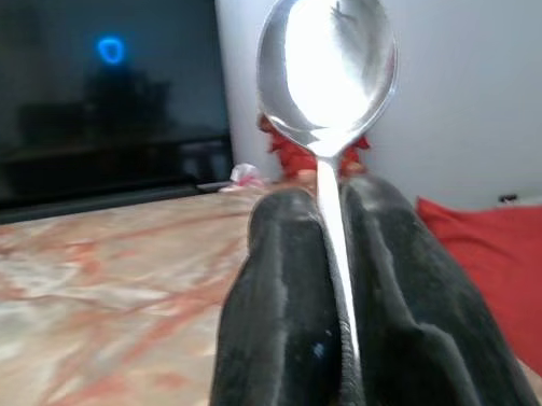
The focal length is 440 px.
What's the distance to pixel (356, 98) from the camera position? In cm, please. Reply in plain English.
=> The depth of pixel (356, 98) is 11.5 centimetres.
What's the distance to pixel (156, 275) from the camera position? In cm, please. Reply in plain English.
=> The depth of pixel (156, 275) is 53.7 centimetres.
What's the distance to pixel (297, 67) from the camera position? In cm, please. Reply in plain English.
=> The depth of pixel (297, 67) is 11.9 centimetres.
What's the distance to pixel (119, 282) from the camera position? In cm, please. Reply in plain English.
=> The depth of pixel (119, 282) is 52.5 centimetres.
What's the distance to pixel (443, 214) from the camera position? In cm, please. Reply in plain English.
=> The depth of pixel (443, 214) is 84.8 centimetres.
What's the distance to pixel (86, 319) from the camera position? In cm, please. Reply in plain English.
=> The depth of pixel (86, 319) is 44.9 centimetres.
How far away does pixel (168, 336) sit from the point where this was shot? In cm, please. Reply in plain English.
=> Measured from the camera, pixel (168, 336) is 40.8 centimetres away.
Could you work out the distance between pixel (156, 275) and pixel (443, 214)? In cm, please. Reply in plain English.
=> The distance from pixel (156, 275) to pixel (443, 214) is 57.7 centimetres.
